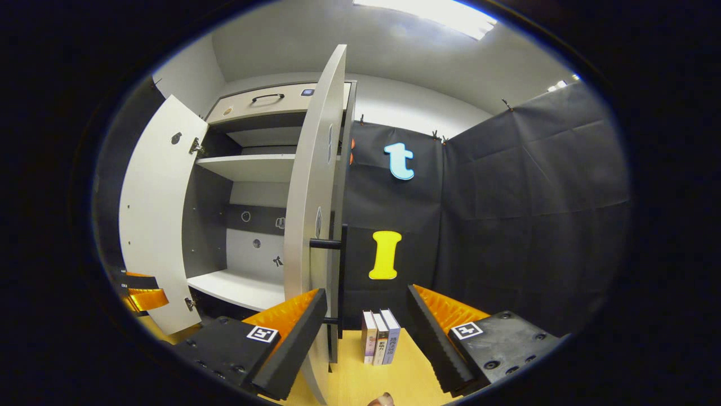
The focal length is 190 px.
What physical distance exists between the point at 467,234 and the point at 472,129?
761mm

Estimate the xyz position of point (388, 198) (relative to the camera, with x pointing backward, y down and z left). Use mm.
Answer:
(-1019, -57, -153)

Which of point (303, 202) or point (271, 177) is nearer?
point (303, 202)

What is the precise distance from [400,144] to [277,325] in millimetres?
1170

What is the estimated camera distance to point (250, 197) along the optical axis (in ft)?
1.998

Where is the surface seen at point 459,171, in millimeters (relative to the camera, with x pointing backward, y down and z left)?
(-984, -257, -609)

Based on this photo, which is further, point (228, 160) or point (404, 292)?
point (404, 292)

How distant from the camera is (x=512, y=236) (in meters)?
0.587

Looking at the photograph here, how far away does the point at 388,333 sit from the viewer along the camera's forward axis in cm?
42.8

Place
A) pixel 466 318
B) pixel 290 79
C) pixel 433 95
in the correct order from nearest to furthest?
pixel 466 318
pixel 290 79
pixel 433 95

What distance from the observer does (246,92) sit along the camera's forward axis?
0.399 metres

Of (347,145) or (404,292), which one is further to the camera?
(404,292)

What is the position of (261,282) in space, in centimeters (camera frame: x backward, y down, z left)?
(-52.9, 31.2, 36.9)

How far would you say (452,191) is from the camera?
1013 millimetres

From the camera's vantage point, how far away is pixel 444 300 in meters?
0.101

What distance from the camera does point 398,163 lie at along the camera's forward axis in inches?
41.03

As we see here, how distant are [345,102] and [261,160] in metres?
0.287

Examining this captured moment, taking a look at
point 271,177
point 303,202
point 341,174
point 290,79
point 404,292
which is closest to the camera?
point 303,202

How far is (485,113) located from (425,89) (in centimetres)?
94.0

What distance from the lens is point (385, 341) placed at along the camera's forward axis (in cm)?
42.0

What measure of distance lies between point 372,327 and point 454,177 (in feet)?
3.345

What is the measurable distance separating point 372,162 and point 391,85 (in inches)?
46.03

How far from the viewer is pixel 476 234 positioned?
79.5cm
